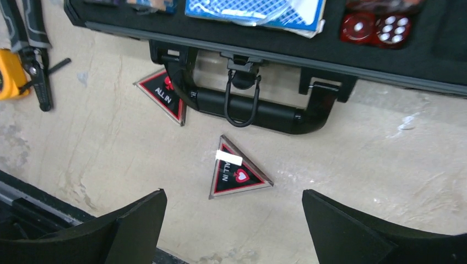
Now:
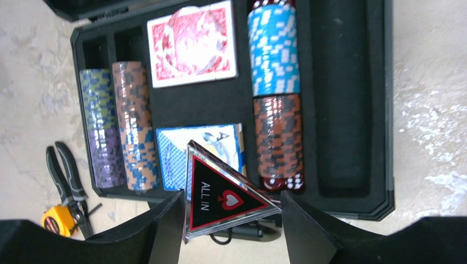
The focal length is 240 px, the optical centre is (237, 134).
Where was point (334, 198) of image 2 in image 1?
[451, 61]
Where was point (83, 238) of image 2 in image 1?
[37, 103]
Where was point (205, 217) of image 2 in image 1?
moved
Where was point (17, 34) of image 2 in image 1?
out of view
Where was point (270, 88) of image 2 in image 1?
out of view
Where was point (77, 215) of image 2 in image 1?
[33, 69]
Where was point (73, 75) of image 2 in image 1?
out of view
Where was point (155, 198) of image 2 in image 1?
[164, 34]
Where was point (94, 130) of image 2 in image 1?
out of view
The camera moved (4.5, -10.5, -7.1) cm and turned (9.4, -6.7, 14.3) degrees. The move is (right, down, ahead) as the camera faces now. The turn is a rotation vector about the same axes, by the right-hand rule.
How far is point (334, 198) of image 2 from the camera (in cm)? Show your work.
In image 1: (451, 61)
Lens distortion: small
With the camera's turn undone = (451, 61) rotated by (-9.4, 6.7, -14.3) degrees = (470, 40)
Disparity in y = 40 - 198 = -158 px
Pixels from centre = 40 - 134 = -94 px
Depth = (focal length · move down - pixels from centre · move ahead) / disparity = (240 · (-10.5) - (-94) · (-7.1)) / (-158) = (-2520 - 667.4) / (-158) = -3187.4 / (-158) = 20.2 cm
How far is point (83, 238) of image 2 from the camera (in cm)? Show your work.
In image 1: (37, 103)
Lens distortion: small
With the camera's turn undone = (37, 103) rotated by (-9.4, 6.7, -14.3) degrees = (82, 186)
Disparity in y = 186 - 238 = -52 px
Pixels from centre = 186 - 134 = 52 px
Depth = (focal length · move down - pixels from centre · move ahead) / disparity = (240 · (-10.5) - 52 · (-7.1)) / (-52) = (-2520 - (-369.2)) / (-52) = -2150.8 / (-52) = 41.4 cm
